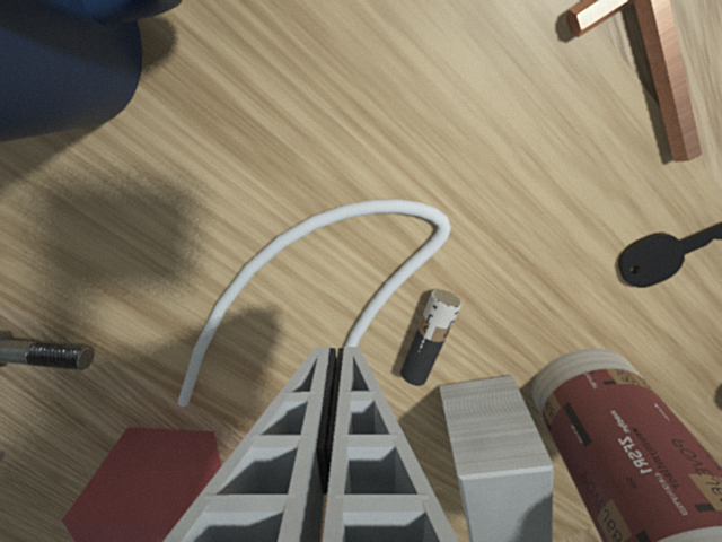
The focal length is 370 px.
The camera depth at the battery at (430, 337) is 0.170m.
The bolt at (43, 353) sits 0.185m from the camera.
The hex key at (659, 61) is at a depth of 0.122m.
distance from the bolt at (43, 353) to the battery at (430, 337) is roughly 0.193m
Of the bottle at (628, 452) and the spot at pixel (32, 414), the one with the larger depth is the spot at pixel (32, 414).
The camera depth at the block at (499, 462) is 0.157m.
The spot at pixel (158, 281) sits 0.178m from the camera.
